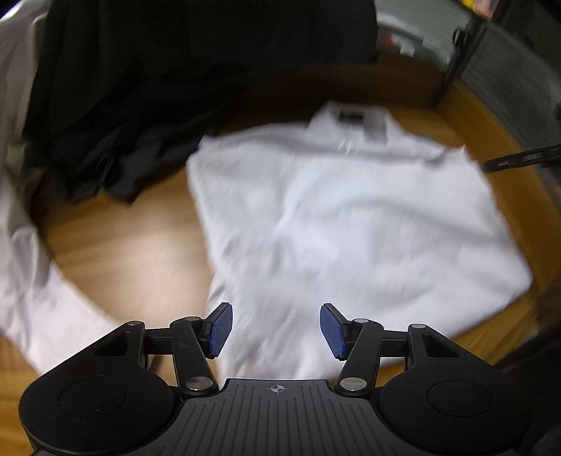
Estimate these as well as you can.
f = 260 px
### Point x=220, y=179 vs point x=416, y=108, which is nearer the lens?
Point x=220, y=179

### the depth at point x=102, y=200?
11.6 inches

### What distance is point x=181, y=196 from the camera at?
12.5 inches

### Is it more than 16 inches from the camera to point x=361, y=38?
No

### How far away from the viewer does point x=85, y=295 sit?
9.4 inches

